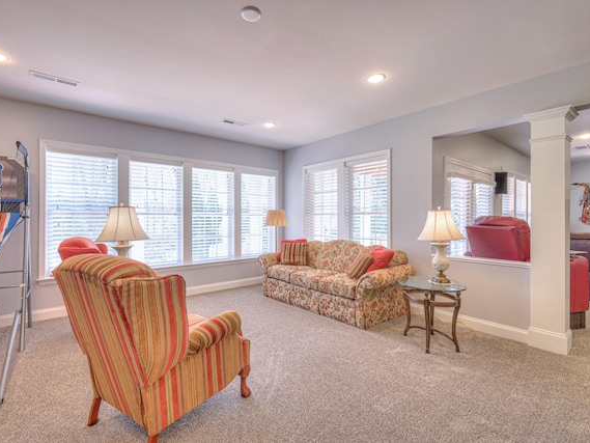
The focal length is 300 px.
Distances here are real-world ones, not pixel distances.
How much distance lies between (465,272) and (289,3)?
130 inches

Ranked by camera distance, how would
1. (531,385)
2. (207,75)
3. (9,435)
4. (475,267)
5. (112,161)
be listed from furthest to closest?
1. (112,161)
2. (475,267)
3. (207,75)
4. (531,385)
5. (9,435)

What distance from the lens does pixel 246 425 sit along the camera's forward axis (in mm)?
1833

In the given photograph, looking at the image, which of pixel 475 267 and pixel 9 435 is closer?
pixel 9 435

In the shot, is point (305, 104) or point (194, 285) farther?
point (194, 285)

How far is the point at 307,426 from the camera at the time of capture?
72.1 inches

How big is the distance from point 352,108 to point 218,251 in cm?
321

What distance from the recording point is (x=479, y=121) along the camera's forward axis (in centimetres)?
349

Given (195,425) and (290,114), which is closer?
(195,425)

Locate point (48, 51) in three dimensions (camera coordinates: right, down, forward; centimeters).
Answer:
(-207, -143, 248)

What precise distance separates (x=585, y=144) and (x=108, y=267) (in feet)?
25.5

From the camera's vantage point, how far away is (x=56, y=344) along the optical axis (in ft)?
9.68

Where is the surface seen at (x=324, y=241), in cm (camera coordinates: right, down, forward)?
(50, 35, 535)

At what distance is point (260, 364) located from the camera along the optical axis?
2.60m

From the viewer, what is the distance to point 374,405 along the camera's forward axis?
6.75 ft

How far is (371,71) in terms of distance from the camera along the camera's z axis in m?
2.92

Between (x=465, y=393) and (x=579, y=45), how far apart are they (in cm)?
289

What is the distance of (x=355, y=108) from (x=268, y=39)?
1828mm

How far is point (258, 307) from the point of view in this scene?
4250 millimetres

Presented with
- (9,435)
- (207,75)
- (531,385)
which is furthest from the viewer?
(207,75)

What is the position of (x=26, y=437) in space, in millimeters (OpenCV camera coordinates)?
(-1549, 1242, 1699)

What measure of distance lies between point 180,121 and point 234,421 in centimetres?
390

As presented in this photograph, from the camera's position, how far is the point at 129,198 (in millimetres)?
4353
